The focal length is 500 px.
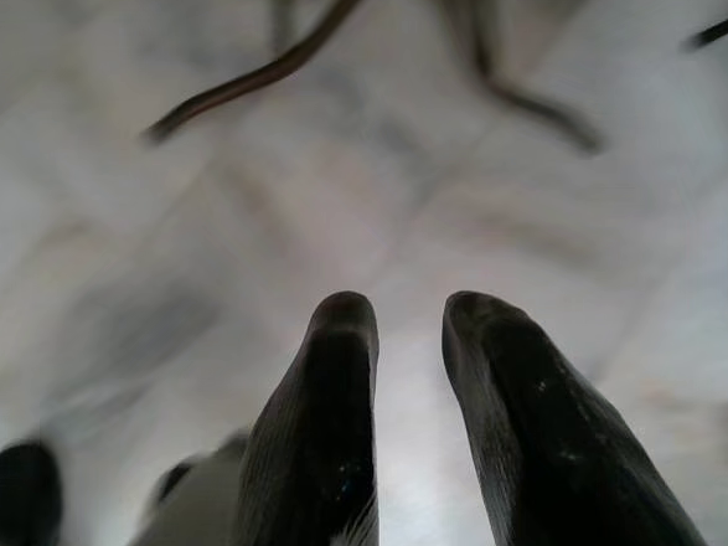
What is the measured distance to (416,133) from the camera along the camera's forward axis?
2.519ft

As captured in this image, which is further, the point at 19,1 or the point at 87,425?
the point at 19,1

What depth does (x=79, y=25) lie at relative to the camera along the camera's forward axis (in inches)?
31.19

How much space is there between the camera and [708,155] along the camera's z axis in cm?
79.3

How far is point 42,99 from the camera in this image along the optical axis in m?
0.77

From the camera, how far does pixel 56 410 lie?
631mm

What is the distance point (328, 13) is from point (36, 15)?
60.2cm

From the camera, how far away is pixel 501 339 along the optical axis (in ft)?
0.24

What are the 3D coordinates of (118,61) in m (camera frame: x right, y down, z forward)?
(-0.385, -0.331, 0.782)

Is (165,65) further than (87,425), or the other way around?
(165,65)

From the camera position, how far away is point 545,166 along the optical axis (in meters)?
0.77

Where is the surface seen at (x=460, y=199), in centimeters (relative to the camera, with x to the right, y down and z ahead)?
(14.3, -10.8, 74.5)

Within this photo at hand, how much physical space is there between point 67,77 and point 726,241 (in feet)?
3.43

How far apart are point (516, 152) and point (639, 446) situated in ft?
2.50

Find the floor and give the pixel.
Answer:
(145, 267)

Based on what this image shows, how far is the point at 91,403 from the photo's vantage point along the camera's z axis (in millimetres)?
636

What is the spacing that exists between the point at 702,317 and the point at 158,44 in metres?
0.93
